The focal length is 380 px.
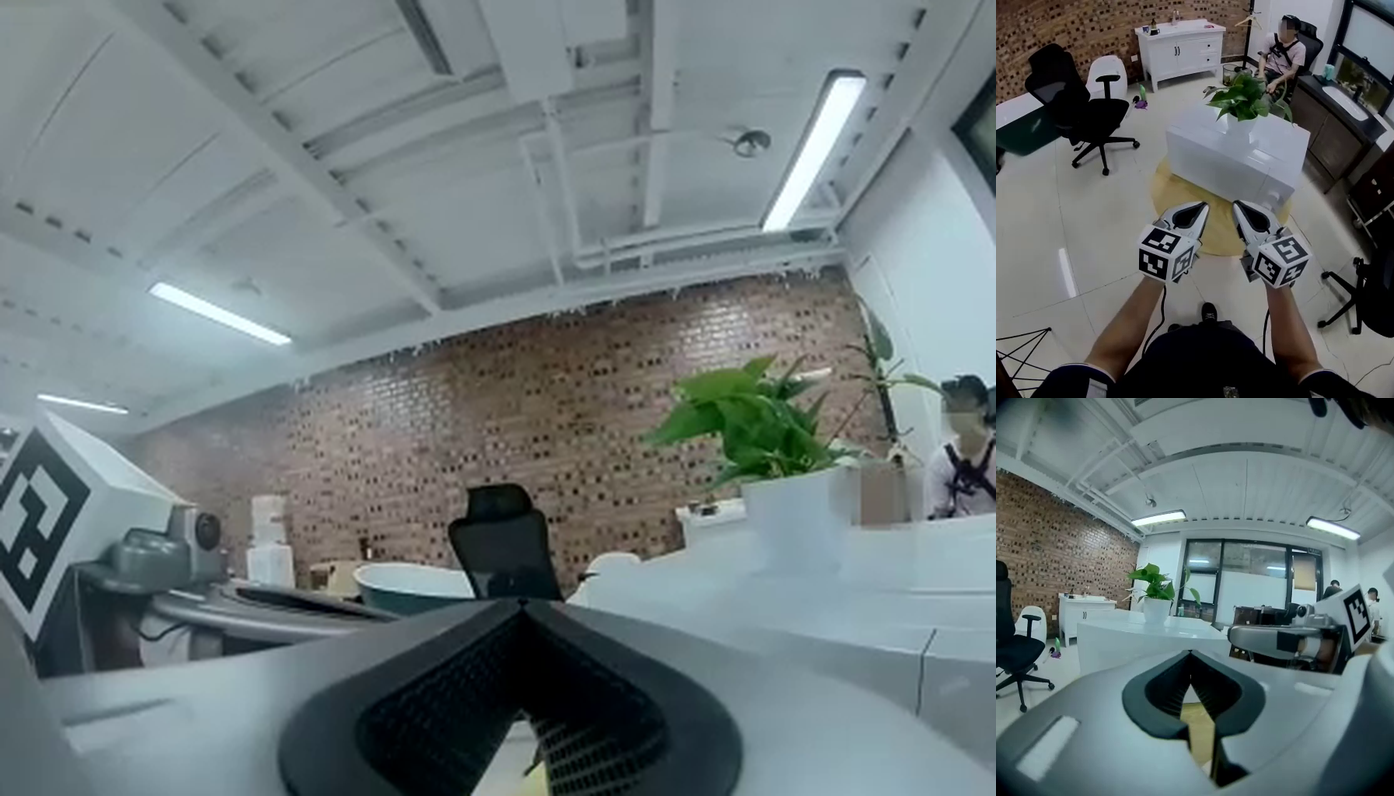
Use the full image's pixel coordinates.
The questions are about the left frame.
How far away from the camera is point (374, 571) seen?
2489 millimetres

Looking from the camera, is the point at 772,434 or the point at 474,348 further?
the point at 474,348

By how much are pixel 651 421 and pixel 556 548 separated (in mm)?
1155

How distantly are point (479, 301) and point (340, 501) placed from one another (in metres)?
2.155

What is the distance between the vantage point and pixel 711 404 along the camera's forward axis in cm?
31.3

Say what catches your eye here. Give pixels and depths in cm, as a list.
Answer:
- black office chair (508, 535): 170.3 cm

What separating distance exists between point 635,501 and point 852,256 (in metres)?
2.658

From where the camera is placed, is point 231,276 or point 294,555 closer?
point 231,276

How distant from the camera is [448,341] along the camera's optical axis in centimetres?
325.7

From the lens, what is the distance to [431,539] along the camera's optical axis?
2.864m

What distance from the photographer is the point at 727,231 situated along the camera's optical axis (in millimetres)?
2300

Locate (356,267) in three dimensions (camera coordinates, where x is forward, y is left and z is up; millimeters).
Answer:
(2840, 1111, 1033)

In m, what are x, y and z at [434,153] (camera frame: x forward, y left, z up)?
(1.948, 0.373, 1.376)

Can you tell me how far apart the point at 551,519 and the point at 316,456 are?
7.486ft

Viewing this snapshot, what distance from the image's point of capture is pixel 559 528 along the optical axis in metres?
2.589

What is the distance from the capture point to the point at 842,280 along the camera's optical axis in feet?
7.673

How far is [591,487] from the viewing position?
2.595m

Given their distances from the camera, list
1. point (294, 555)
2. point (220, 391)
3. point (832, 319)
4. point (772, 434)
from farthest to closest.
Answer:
point (220, 391), point (294, 555), point (832, 319), point (772, 434)
